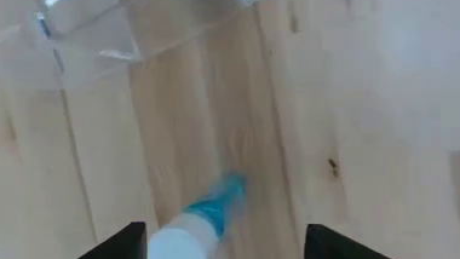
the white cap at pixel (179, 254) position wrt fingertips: 1.4 cm to the left, 1.8 cm down, 2.0 cm forward.
